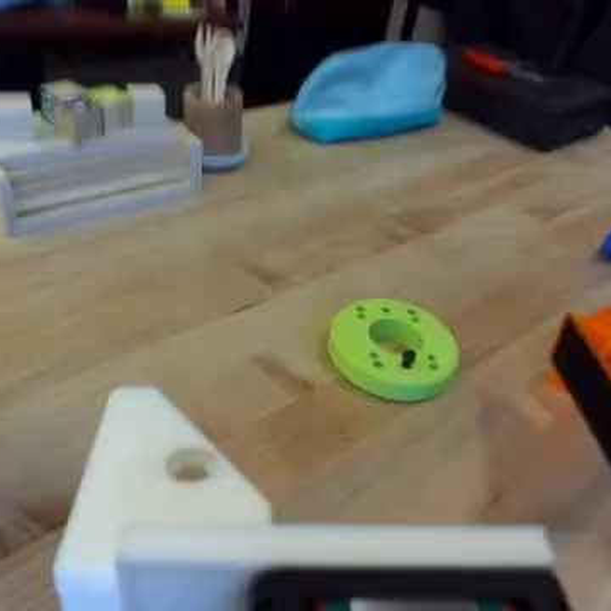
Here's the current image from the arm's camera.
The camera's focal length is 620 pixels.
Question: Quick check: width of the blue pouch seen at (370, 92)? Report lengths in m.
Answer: 0.098 m

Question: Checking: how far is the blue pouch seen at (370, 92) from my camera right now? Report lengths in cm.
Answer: 72.7 cm

